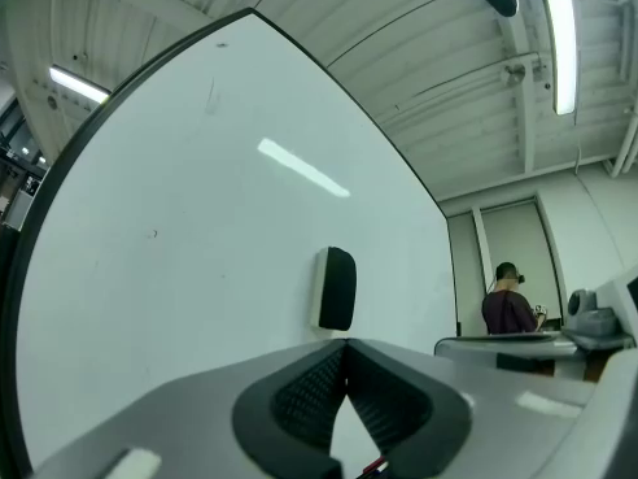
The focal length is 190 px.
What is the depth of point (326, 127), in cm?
34.1
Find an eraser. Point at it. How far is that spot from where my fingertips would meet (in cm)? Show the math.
Where the fingertips would meet: at (362, 337), depth ≈ 11.0 cm
Eraser: at (335, 288), depth ≈ 24.5 cm
Ahead = object depth − fingertip depth = 24.5 − 11.0 = 13.5 cm
Right of the fingertips ≈ -2.5 cm
Down from the fingertips ≈ 0.0 cm
Distance = √(ahead² + right² + down²) = √(13.5² + (-2.5)² + 0.0²) = 13.7 cm
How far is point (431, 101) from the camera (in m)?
1.31
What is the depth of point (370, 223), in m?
0.39
